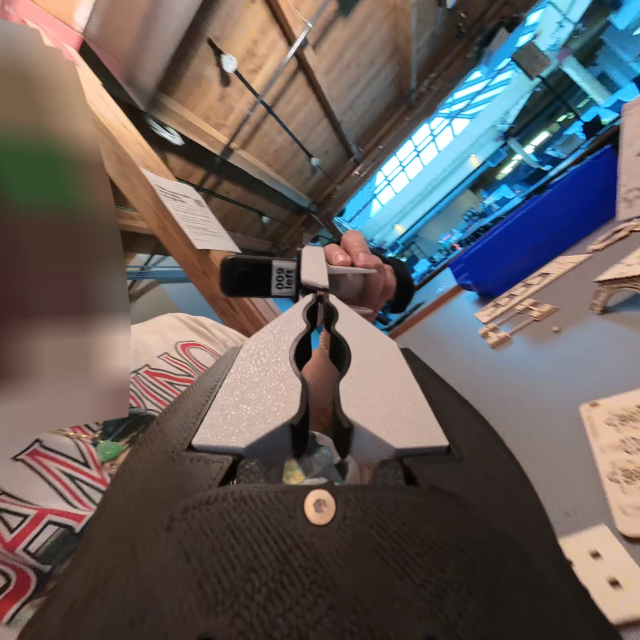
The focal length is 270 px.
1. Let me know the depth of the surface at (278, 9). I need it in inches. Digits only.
86.4
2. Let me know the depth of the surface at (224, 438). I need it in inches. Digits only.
2.6
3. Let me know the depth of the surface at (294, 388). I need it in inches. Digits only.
3.1
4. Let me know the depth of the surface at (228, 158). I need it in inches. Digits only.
114.7
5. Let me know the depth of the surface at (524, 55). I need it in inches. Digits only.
97.9
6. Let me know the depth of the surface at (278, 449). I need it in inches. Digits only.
2.8
